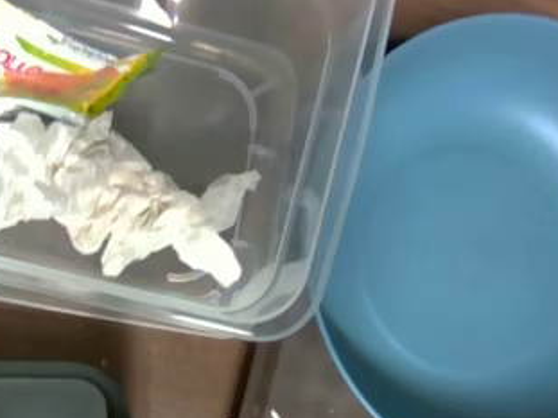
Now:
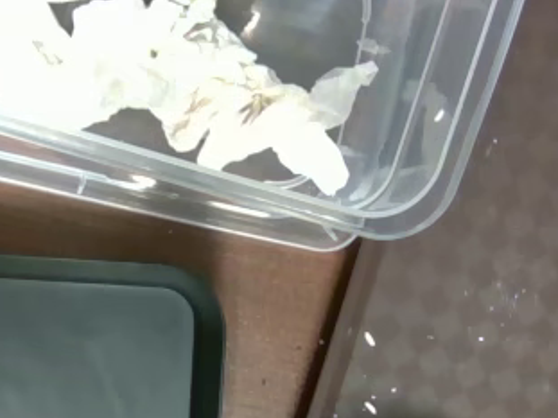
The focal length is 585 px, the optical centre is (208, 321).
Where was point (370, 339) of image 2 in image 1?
[276, 416]
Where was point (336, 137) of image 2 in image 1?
[231, 234]
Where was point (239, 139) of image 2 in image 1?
[140, 239]
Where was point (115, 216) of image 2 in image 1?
[26, 314]
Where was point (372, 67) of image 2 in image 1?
[255, 175]
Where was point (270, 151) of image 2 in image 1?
[170, 248]
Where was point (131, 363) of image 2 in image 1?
out of view
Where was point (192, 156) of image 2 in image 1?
[97, 258]
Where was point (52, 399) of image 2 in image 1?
out of view
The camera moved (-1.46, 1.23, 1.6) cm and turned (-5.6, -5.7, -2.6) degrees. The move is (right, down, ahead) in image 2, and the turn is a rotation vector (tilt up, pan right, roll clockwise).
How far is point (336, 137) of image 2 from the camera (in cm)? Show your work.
Match in image 1: (231, 234)
Lens distortion: small
With the camera's turn undone = (231, 234) rotated by (5.6, 5.7, 2.6) degrees = (296, 176)
Parallax in x = 296 - 336 = -40 px
Pixels from centre = 296 - 208 = 88 px
Depth = (focal length * move right - pixels from centre * move ahead) / parallax = (585 * (-1.46) - 88 * 1.6) / (-40) = (-854.1 - 140.8) / (-40) = -994.9 / (-40) = 24.9 cm
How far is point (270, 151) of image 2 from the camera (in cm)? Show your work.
Match in image 1: (170, 248)
Lens distortion: small
With the camera's turn undone = (170, 248) rotated by (5.6, 5.7, 2.6) degrees = (233, 189)
Parallax in y = 189 - 151 = 38 px
Pixels from centre = 189 - 321 = -132 px
Depth = (focal length * move down - pixels from centre * move ahead) / parallax = (585 * 1.23 - (-132) * 1.6) / 38 = (719.55 - (-211.2)) / 38 = 930.75 / 38 = 24.5 cm
